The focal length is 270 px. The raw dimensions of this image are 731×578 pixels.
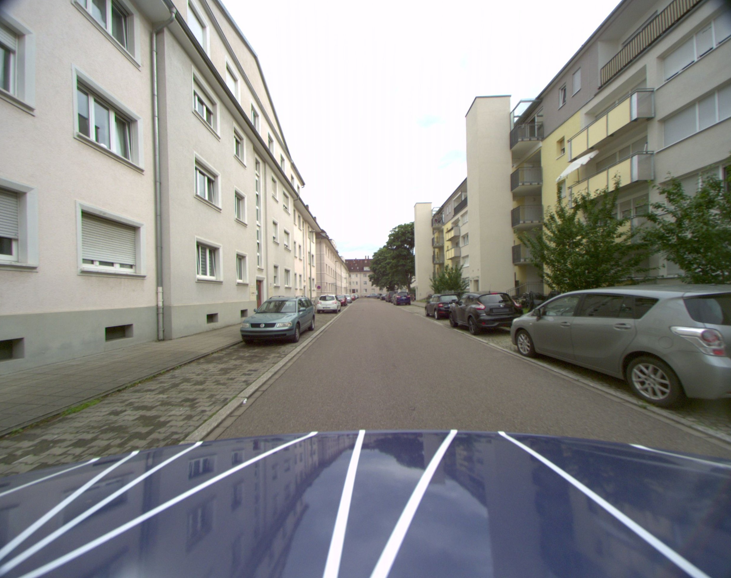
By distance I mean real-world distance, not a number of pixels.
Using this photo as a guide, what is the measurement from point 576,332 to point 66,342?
10298 mm

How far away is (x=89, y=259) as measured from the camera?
6.56 metres

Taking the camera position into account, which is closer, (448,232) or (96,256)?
(96,256)

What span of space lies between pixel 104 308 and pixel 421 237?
42361mm

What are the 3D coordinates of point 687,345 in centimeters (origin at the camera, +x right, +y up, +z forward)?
(391, -68, 332)

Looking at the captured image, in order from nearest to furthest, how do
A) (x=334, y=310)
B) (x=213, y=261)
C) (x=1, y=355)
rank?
(x=1, y=355) → (x=213, y=261) → (x=334, y=310)

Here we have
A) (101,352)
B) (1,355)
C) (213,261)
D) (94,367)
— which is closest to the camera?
(1,355)

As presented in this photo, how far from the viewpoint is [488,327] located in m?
9.24

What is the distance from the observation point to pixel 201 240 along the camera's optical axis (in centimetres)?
1020

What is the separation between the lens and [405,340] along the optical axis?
9200 mm

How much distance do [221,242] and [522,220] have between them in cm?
1933

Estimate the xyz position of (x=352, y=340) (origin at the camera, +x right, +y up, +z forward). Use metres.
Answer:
(-0.46, -1.81, 9.54)

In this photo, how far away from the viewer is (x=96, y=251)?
22.1ft

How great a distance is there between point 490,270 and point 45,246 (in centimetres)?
2219

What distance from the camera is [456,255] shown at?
36758mm

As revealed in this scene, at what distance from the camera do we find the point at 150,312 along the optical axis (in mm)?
8096

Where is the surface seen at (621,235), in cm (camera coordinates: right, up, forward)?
(995, 207, 1070)

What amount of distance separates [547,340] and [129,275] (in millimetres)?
10831

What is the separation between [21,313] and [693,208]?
1547cm

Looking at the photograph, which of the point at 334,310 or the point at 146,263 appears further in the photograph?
the point at 334,310

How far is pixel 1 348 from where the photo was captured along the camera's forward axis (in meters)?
4.73

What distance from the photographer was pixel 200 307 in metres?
10.0
